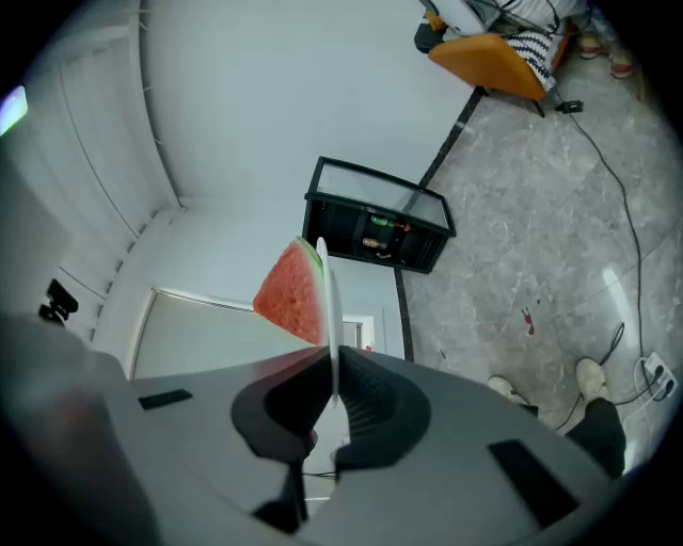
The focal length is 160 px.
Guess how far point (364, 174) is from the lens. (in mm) 1014 mm
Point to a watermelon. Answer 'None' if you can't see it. (294, 295)
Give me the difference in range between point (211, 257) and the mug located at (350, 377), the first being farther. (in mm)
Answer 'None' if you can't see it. None
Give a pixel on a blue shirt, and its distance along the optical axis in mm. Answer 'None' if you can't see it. None
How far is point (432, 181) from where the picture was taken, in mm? 1270 mm
